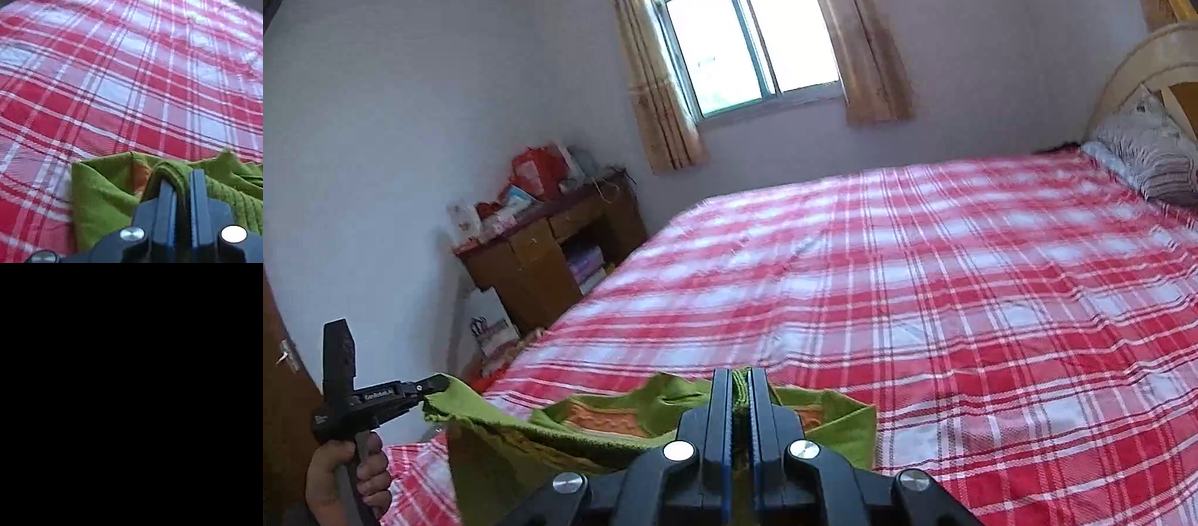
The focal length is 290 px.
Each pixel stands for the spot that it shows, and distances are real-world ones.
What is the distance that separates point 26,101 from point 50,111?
0.108 feet

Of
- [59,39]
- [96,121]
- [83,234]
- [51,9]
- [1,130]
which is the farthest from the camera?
[51,9]

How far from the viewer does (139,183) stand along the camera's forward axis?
0.295m

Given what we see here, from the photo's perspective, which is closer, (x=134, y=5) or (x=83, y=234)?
(x=83, y=234)

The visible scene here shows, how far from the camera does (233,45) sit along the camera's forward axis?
27.78 inches

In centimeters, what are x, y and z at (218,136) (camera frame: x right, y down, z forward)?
(12.8, 0.8, 41.4)

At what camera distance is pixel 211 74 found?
21.57 inches

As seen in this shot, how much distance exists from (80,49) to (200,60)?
25.9 centimetres

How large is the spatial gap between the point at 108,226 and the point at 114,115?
0.528 feet

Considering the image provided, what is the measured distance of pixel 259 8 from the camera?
179.2 cm

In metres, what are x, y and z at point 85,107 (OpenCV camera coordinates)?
(-0.057, -0.030, 0.359)

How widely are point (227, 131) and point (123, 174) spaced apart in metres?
0.213

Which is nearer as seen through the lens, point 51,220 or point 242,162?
point 51,220

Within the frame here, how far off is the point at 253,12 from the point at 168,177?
1.266 metres

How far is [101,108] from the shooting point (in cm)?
36.8

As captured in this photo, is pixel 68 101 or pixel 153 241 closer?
pixel 153 241

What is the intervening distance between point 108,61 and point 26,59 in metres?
0.133

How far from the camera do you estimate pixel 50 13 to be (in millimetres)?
501

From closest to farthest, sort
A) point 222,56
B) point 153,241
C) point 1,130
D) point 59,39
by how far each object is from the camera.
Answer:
point 153,241
point 1,130
point 59,39
point 222,56

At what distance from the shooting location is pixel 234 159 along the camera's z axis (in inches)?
14.40

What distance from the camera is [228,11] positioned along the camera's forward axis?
94.6 cm

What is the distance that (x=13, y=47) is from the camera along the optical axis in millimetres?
395

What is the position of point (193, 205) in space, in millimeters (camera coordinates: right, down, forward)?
(20, 25, 92)
